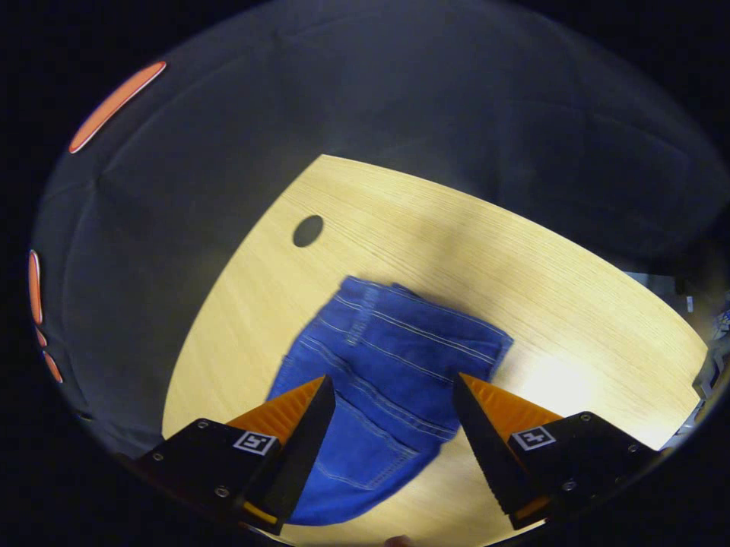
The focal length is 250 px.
### Would the point at <464, 336> be more than 30 cm from the camera in this shot? True or false?
False.

### How far is the point at <281, 406> located from the point at <284, 416>? Report lengths in cm. No need to be exact. Just the number.
1

### Compute the norm of the vector from the point at <451, 349> to the jeans at <384, 364>. Report lengths in cm. No need to be exact. Just the number.
6

### Determine whether the jeans at <384, 364> is positioned at a distance of less than 50 cm from the camera. True or false?
True.

### Which one is closer up, the point at <179, 239> or the point at <451, 349>?
point at <451, 349>

### What's the camera depth reading for the point at <284, 416>? Report lengths in cm. No need to be exact. Just the number.
9

